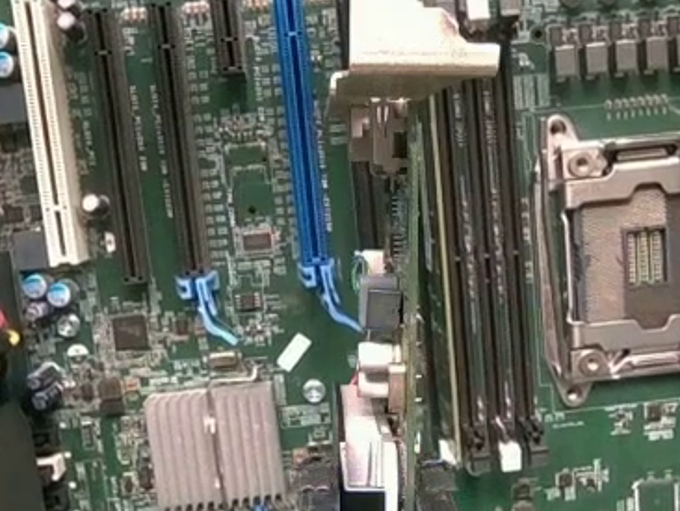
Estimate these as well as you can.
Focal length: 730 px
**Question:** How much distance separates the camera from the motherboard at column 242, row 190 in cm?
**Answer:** Depth: 25 centimetres.

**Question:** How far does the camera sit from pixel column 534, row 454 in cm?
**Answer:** Somewhere near 25 centimetres.

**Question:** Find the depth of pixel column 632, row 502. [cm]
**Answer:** Pixel column 632, row 502 sits about 27 centimetres away.

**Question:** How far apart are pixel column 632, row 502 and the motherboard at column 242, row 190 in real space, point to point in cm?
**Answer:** approx 18 centimetres

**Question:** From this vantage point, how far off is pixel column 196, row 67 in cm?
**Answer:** Depth: 25 centimetres.

